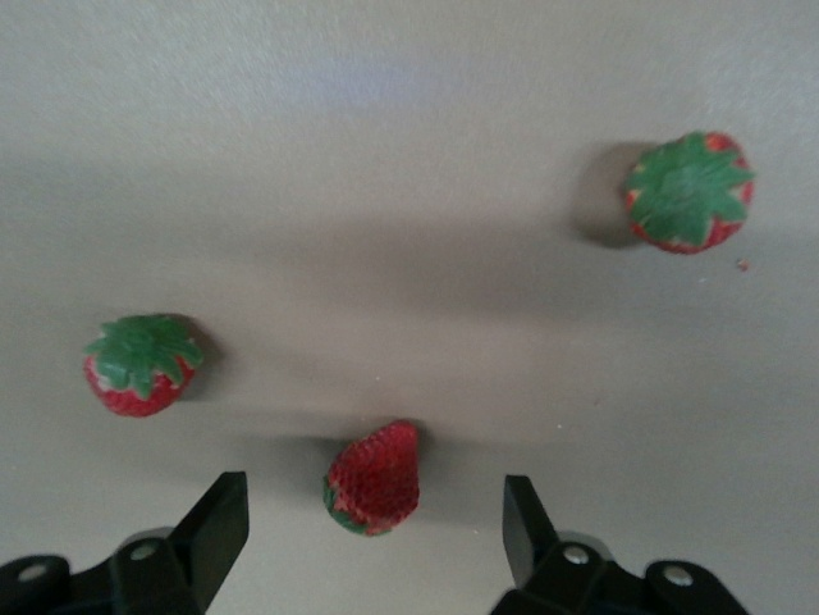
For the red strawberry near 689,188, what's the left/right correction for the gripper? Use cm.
right by 8.1
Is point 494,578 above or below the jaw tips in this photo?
below
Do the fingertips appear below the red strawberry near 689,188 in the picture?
yes
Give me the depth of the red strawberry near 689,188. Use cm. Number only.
12.6
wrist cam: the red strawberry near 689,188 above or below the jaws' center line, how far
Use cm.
up by 9.4
